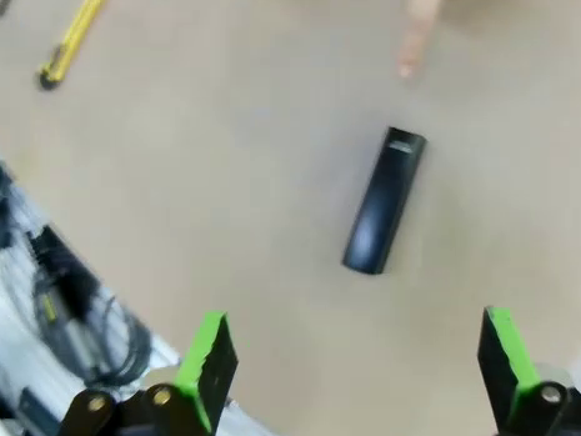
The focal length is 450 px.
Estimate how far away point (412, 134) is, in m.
0.34
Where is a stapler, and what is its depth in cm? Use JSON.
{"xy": [384, 199], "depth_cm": 33.1}
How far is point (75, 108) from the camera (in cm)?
43.0
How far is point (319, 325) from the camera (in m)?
0.38
